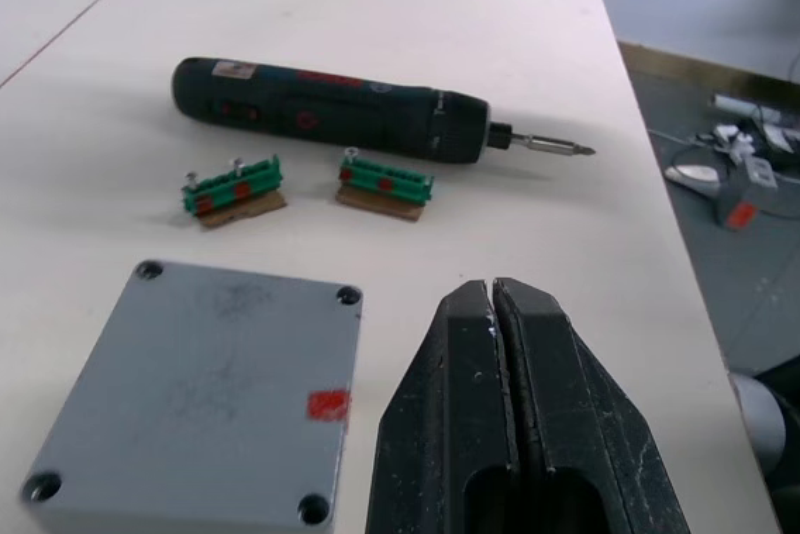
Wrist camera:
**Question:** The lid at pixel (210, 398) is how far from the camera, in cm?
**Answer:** Approx. 14.5 cm.

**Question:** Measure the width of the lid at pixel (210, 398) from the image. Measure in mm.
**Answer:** Approx. 68 mm.

